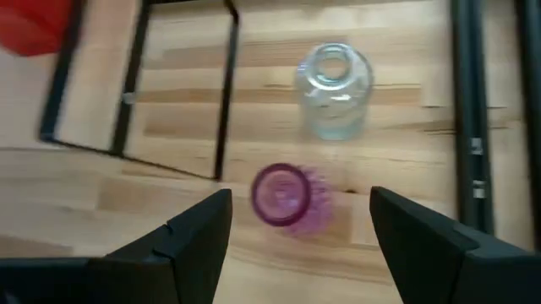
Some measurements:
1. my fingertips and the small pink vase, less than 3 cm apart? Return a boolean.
false
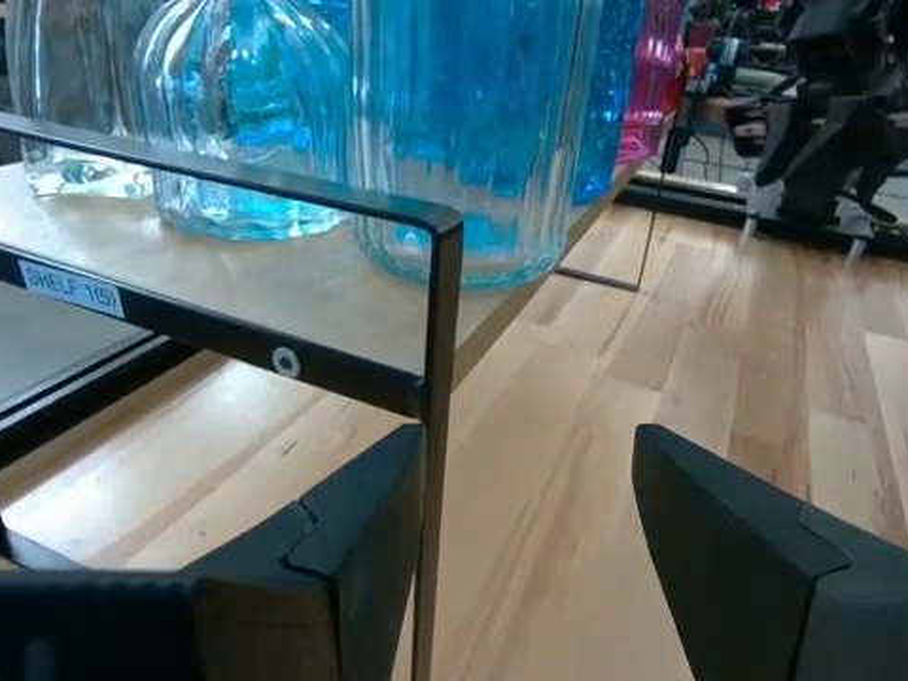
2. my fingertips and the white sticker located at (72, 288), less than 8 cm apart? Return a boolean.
false
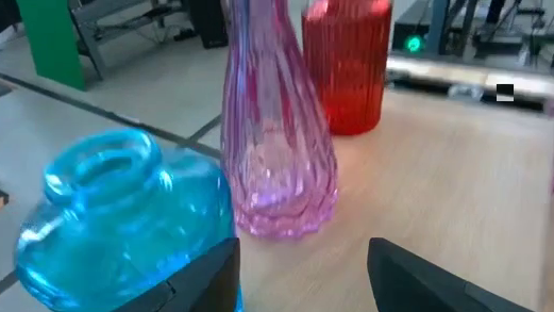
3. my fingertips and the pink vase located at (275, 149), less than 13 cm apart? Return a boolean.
true
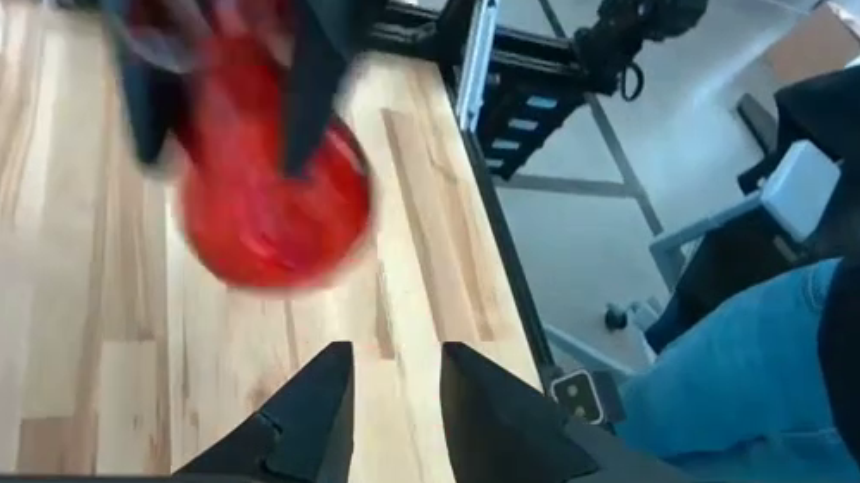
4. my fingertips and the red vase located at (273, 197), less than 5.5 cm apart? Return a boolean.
false
